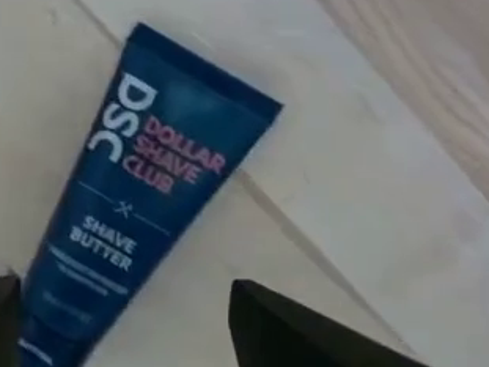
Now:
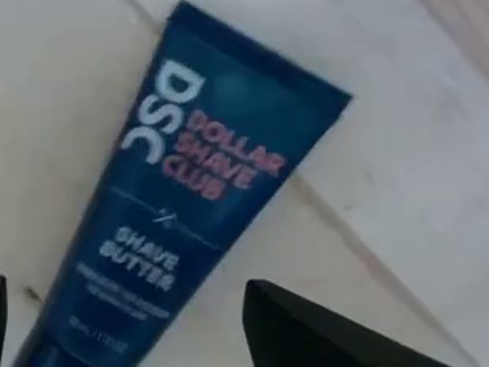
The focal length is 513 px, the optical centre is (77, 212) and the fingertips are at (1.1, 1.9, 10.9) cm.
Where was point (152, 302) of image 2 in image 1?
[114, 281]
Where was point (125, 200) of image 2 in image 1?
[90, 193]
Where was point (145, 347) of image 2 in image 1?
[109, 319]
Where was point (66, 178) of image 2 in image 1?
[42, 174]
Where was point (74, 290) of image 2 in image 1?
[48, 270]
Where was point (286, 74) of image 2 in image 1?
[227, 86]
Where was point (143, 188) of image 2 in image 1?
[106, 183]
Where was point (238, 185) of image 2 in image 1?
[187, 180]
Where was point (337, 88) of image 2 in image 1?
[270, 98]
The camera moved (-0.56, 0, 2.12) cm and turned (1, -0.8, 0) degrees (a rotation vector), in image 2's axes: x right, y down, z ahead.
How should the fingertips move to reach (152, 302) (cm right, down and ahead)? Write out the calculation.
Match in image 1: (114, 281)
Lens distortion: small
Without the rotation = (114, 281) rotated by (-1, 0.8, 0) degrees = (121, 290)
Shift in x = 121 - 152 = -31 px
Pixels from centre = 121 - 77 = 44 px
Depth = (focal length * move right - pixels from centre * move ahead) / shift = (513 * (-0.56) - 44 * 2.12) / (-31) = (-287.28 - 93.28) / (-31) = -380.56 / (-31) = 12.3 cm
Right of the camera = (x - centre x) * depth / focal length = (152 - 77) * 12.3 / 513 = 1.8 cm
Down from the camera = (y - centre y) * depth / focal length = (302 - 212) * 12.3 / 513 = 2.2 cm
Offset = (right, down, depth) - fingertips = (1.8, 2.2, 12.3) - (1.1, 1.9, 10.9) = (0.7, 0.3, 1.4) cm
If I closed now, would that point be between the fingertips? maybe
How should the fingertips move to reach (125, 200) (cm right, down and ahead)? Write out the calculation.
Match in image 1: (90, 193)
Lens distortion: small
Without the rotation = (90, 193) rotated by (-1, 0.8, 0) degrees = (97, 202)
Shift in x = 97 - 125 = -28 px
Pixels from centre = 97 - 77 = 20 px
Depth = (focal length * move right - pixels from centre * move ahead) / shift = (513 * (-0.56) - 20 * 2.12) / (-28) = (-287.28 - 42.4) / (-28) = -329.68 / (-28) = 11.8 cm
Right of the camera = (x - centre x) * depth / focal length = (125 - 77) * 11.8 / 513 = 1.1 cm
Down from the camera = (y - centre y) * depth / focal length = (200 - 212) * 11.8 / 513 = -0.3 cm
Offset = (right, down, depth) - fingertips = (1.1, -0.3, 11.8) - (1.1, 1.9, 10.9) = (0.0, -2.2, 0.9) cm
If I closed now, would that point be between the fingertips? no
